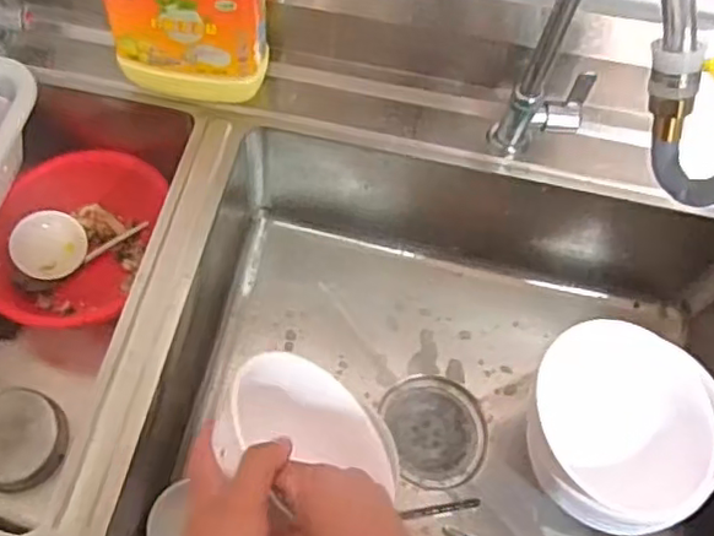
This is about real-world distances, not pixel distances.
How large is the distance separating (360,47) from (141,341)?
0.395m

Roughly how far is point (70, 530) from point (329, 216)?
454 millimetres

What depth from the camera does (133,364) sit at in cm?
60.1

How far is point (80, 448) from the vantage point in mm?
572

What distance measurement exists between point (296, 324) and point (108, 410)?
29.7 centimetres

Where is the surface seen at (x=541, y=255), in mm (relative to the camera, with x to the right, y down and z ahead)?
(204, -15, 845)

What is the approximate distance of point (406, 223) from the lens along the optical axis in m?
0.857

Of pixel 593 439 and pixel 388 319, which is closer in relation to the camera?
pixel 593 439

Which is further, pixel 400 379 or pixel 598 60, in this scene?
pixel 400 379

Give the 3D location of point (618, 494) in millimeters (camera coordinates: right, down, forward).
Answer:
(201, 175, 611)

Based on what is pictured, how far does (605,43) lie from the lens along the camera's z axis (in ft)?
2.230

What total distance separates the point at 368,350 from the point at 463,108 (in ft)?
0.944

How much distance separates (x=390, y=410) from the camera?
0.814 m

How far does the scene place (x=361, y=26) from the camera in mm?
769

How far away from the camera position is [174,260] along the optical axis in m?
0.650

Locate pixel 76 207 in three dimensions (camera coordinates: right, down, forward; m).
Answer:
(-0.351, -0.074, 0.875)

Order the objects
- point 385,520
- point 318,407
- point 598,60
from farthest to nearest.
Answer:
point 598,60 → point 318,407 → point 385,520

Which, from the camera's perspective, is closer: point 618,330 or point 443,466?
point 618,330

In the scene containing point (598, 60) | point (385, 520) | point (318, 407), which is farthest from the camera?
point (598, 60)

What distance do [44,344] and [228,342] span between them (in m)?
0.218

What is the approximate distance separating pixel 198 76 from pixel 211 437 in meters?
0.348

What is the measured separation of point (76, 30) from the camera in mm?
767

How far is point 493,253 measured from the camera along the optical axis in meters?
0.856
